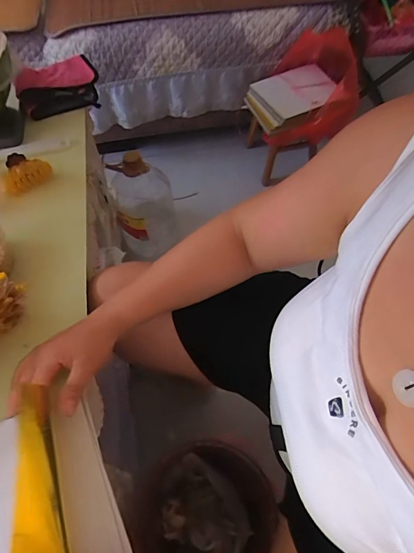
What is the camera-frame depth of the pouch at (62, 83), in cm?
80.4
